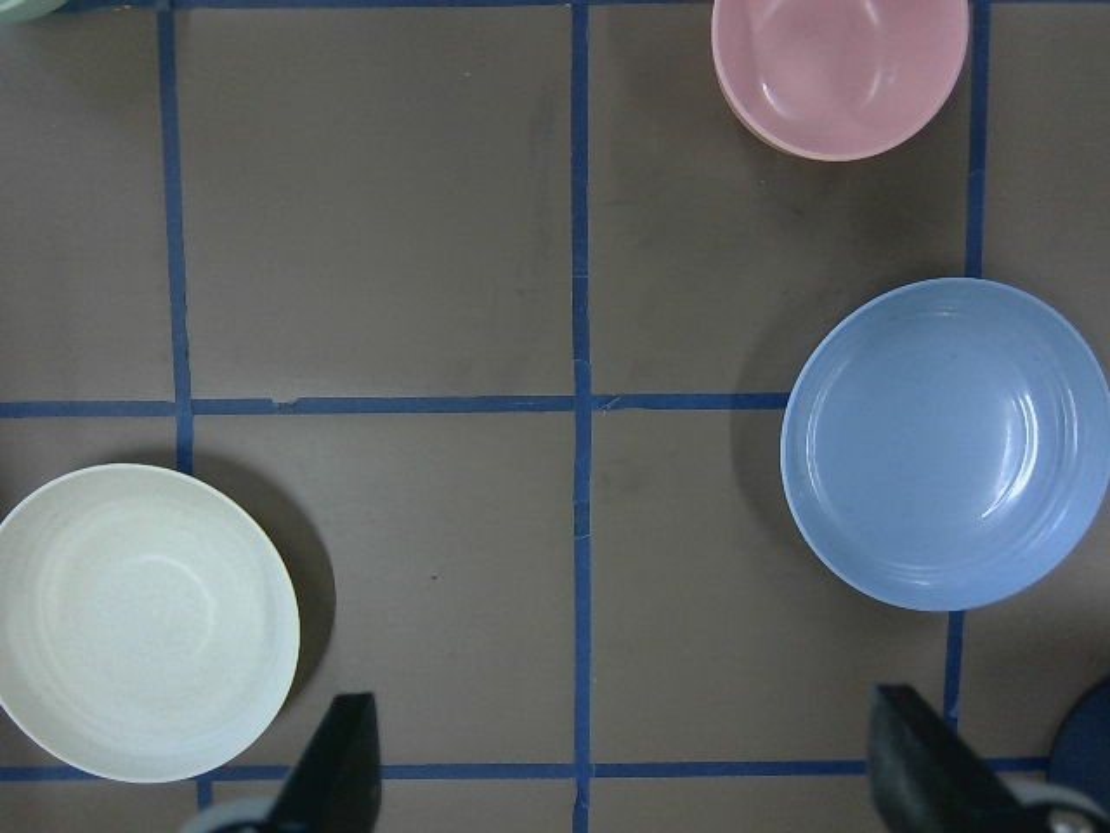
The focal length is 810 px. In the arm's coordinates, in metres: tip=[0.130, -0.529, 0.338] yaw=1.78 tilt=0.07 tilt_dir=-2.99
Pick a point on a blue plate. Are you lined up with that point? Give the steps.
Blue plate: at (946, 426)
Going straight down, the gripper lands at: (578, 484)
Offset right in the image ≈ 0.227 m
Offset up in the image ≈ 0.034 m
Image right, in the arm's axes = (cos(yaw), sin(yaw)) = (cos(1.78), sin(1.78)) = (-0.208, 0.978)
Image up, in the arm's axes = (-sin(yaw), cos(yaw)) = (-0.978, -0.208)
Move = offset right × image right + offset up × image up = 0.227 × (-0.208, 0.978) + 0.034 × (-0.978, -0.208) = (-0.080, 0.215) m
Goal = tip + move = (0.130, -0.529) + (-0.080, 0.215) = (0.050, -0.314) m
Distance to move = √((-0.080)² + 0.215²) = 0.229 m
Lined up (within 0.02 m)? 0.229 ≥ 0.02, so no
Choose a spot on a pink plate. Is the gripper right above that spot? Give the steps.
Pink plate: at (829, 78)
Going straight down, the gripper lands at: (578, 484)
Offset right in the image ≈ 0.151 m
Offset up in the image ≈ 0.239 m
Image right, in the arm's axes = (cos(yaw), sin(yaw)) = (cos(1.78), sin(1.78)) = (-0.208, 0.978)
Image up, in the arm's axes = (-sin(yaw), cos(yaw)) = (-0.978, -0.208)
Move = offset right × image right + offset up × image up = 0.151 × (-0.208, 0.978) + 0.239 × (-0.978, -0.208) = (-0.265, 0.098) m
Goal = tip + move = (0.130, -0.529) + (-0.265, 0.098) = (-0.135, -0.431) m
Distance to move = √((-0.265)² + 0.098²) = 0.283 m
Lined up (within 0.02 m)? 0.283 ≥ 0.02, so no
